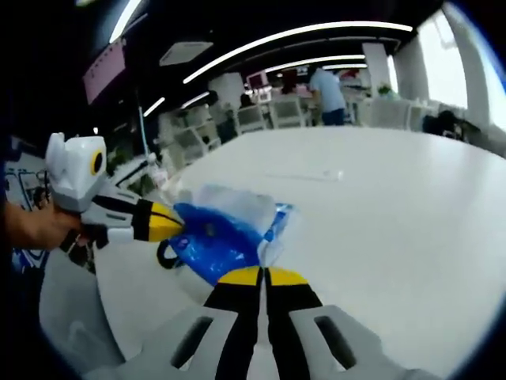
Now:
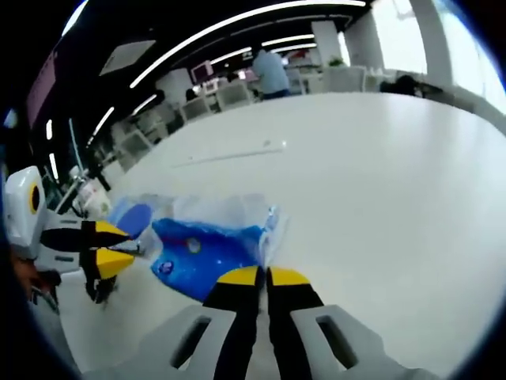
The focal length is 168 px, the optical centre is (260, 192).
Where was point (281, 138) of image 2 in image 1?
[336, 170]
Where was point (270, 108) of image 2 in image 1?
[326, 136]
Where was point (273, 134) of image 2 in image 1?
[329, 165]
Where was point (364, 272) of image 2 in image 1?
[375, 262]
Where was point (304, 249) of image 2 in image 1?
[346, 245]
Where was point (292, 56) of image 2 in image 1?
[343, 75]
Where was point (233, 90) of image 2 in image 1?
[286, 106]
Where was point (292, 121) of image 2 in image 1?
[345, 155]
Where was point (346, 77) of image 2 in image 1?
[393, 110]
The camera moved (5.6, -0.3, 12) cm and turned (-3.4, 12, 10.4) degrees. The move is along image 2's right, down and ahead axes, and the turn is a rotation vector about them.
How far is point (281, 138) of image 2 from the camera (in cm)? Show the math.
Same point in image 1: (336, 170)
Lens distortion: too large to triangulate
Depth by eye: about 33.7 cm
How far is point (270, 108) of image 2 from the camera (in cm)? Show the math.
Same point in image 1: (326, 136)
Lens distortion: too large to triangulate
Depth by eye: about 60.7 cm
